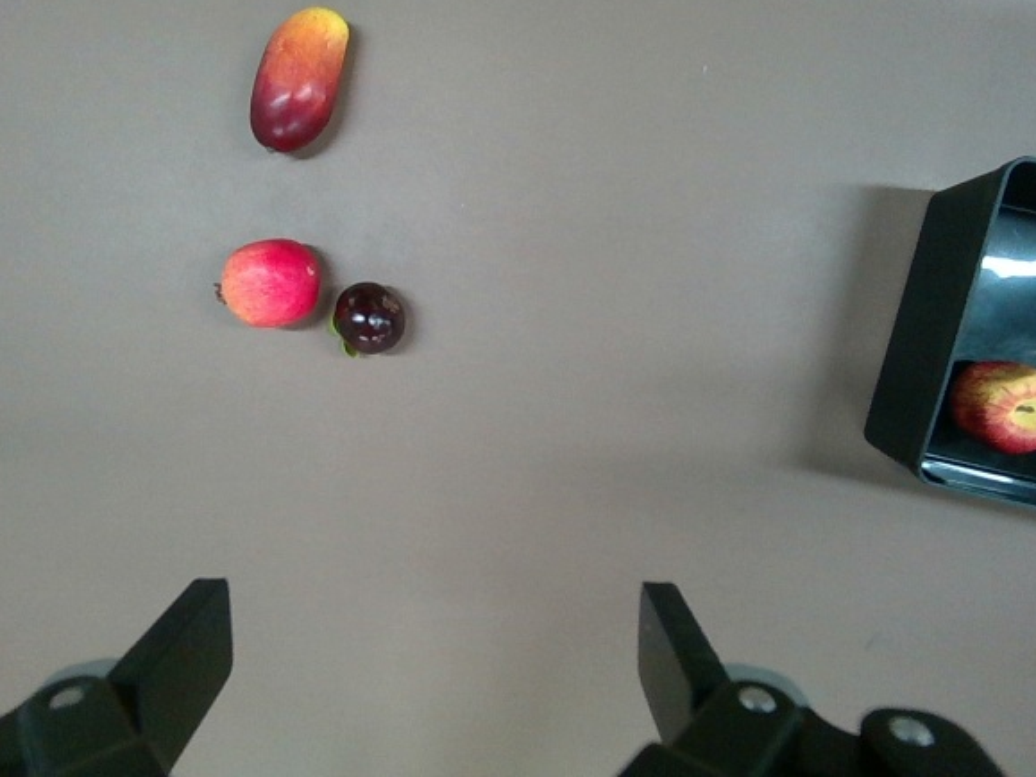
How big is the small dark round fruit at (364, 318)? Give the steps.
Actual span ≈ 5.9 cm
Endpoints: (333, 318), (405, 318)
Span in the image = 405 - 333 = 72 px
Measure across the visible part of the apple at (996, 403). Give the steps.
Actual span ≈ 7.1 cm
Endpoints: (996, 360), (996, 448)
Span in the image = 448 - 360 = 88 px
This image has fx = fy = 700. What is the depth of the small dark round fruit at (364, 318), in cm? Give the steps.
Depth = focal length · actual span / span in the image = 700 · 5.9 / 72 = 57.4 cm
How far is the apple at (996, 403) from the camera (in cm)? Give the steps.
Depth = focal length · actual span / span in the image = 700 · 7.1 / 88 = 56.5 cm
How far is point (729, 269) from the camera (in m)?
0.596
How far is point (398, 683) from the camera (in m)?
0.656
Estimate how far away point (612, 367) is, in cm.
61.1
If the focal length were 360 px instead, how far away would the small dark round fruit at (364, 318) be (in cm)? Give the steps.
Depth = focal length · actual span / span in the image = 360 · 5.9 / 72 = 29.5 cm
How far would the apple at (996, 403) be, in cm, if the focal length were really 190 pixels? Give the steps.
Depth = focal length · actual span / span in the image = 190 · 7.1 / 88 = 15.3 cm
